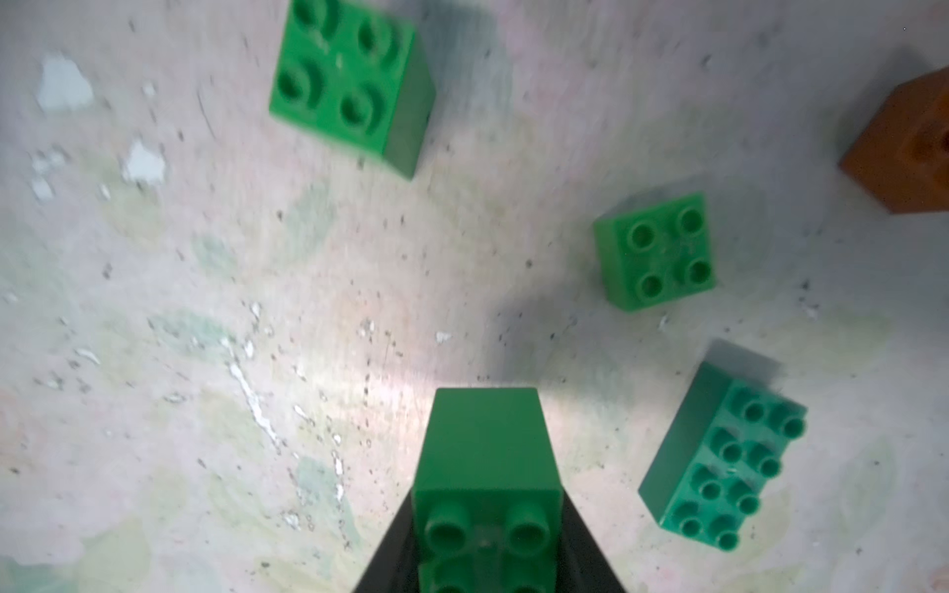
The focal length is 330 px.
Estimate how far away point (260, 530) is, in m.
0.155
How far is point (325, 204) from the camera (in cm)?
12.9
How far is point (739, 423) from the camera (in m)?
0.125
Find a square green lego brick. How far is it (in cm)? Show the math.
Location: (654, 250)
Endpoints: (646, 208), (667, 301)
Apparent span = √((667 - 646)² + (301 - 208)²) = 95 px
True span ≈ 3.1 cm
Distance = focal length · true span / apparent span = 330 · 3.1 / 95 = 10.8 cm
